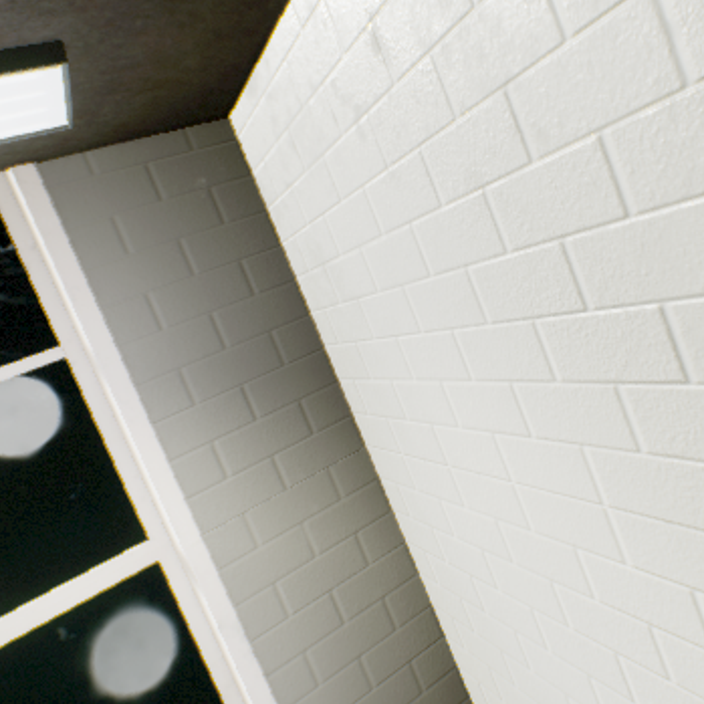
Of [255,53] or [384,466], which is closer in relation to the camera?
[255,53]

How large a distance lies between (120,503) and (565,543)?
1885 mm

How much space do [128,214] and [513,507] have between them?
1895mm

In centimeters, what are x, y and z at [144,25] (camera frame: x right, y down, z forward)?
(-56, -90, 180)

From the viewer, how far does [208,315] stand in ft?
9.29

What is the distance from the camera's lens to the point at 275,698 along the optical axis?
9.42 feet

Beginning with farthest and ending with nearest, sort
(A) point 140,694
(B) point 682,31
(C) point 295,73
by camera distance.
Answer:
(A) point 140,694 > (C) point 295,73 > (B) point 682,31

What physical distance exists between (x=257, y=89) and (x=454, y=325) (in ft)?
4.23

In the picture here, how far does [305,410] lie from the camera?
2.96m

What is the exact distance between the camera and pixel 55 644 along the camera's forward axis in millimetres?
2797

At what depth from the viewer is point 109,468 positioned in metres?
2.87

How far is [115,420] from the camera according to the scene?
2.85m

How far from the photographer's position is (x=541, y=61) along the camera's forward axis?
1141mm

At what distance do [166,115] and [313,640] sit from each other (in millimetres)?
2269

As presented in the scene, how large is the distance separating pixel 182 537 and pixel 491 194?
197 centimetres

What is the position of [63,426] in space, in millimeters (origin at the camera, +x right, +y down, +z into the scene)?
(-1135, 286, 2820)

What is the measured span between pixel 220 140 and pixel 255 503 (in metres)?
1.57

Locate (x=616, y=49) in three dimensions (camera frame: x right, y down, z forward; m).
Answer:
(0.44, -0.50, 0.99)

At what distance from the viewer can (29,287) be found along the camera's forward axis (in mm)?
2787

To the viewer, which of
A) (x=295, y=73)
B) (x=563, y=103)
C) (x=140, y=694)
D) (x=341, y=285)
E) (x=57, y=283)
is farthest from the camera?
(x=140, y=694)

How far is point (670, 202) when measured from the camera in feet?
3.33

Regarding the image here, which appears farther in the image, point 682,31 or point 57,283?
point 57,283

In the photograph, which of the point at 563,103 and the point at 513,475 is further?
the point at 513,475
